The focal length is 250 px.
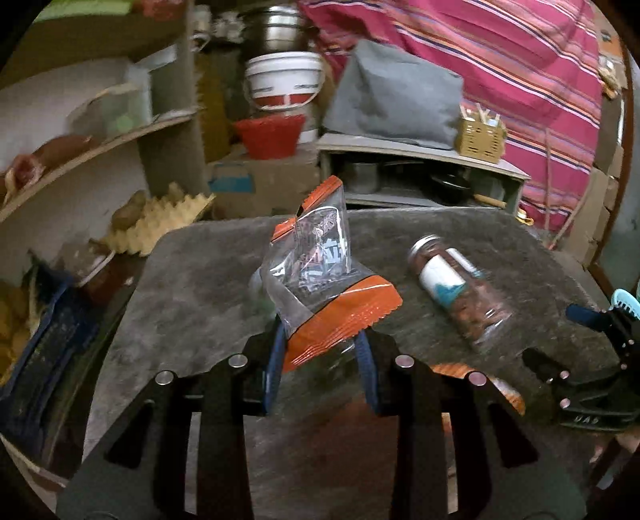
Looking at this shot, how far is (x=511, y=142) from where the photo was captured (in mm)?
894

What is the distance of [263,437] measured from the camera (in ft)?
0.51

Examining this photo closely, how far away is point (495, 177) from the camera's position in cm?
72.2

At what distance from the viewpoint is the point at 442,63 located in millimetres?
740

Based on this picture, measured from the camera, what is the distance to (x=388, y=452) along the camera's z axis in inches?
5.58

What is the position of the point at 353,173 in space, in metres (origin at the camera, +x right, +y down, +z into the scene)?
(0.118, -0.289, 0.838)

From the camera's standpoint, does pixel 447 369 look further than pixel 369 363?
Yes

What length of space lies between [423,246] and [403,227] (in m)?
0.11

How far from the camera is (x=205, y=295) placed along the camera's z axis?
0.921 feet

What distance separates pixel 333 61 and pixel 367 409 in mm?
1199

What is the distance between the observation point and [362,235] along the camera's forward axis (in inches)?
14.62

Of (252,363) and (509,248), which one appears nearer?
(252,363)

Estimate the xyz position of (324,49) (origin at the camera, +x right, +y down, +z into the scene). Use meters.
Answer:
(0.019, -0.916, 0.816)

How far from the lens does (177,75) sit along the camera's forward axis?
46.9 cm

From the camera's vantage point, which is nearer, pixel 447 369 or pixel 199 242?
pixel 447 369

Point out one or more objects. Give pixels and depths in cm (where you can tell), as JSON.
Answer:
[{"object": "table", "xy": [192, 281], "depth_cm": 30.1}, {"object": "orange wrapper", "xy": [320, 287]}]

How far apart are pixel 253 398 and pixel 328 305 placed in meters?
0.06

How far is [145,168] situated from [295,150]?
52.8cm
